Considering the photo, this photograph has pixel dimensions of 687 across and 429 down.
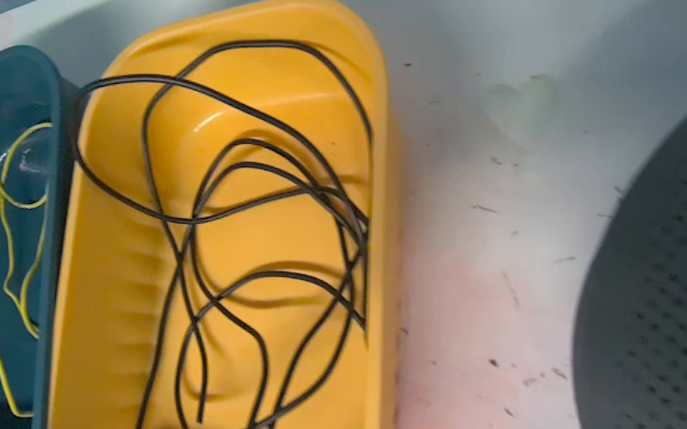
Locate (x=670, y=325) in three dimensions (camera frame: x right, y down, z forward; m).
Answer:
(0.094, 0.030, 0.150)

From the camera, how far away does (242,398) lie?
0.863ft

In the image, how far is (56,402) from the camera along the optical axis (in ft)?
0.752

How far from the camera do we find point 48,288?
0.239 meters

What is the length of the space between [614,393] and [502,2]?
18.3cm

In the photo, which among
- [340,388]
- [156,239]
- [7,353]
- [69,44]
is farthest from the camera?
[69,44]

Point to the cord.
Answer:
[253,278]

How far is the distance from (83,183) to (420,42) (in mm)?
185

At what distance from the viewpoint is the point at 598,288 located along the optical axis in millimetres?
158

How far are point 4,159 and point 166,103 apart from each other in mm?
176

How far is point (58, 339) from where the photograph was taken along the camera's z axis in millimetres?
234

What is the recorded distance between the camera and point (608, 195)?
8.83 inches

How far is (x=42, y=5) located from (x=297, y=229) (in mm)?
303

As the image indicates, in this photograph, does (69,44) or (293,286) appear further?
(69,44)

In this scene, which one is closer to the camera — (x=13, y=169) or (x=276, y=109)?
(x=276, y=109)

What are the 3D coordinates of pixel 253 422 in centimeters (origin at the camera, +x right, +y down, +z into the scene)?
(-4.6, 9.9, 25.1)

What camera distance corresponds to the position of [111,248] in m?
0.262

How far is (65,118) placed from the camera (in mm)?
266
